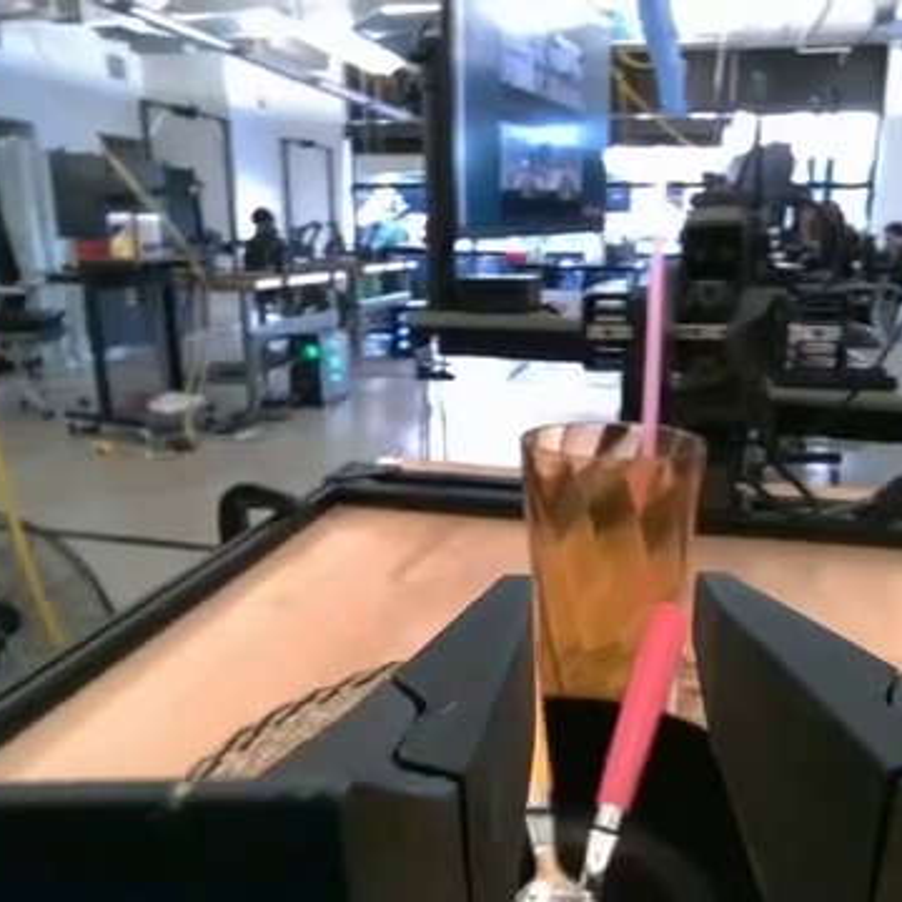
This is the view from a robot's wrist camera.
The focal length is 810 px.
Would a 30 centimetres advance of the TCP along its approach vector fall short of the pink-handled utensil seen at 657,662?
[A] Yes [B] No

[B] No

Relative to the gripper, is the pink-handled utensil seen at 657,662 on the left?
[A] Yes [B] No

[B] No

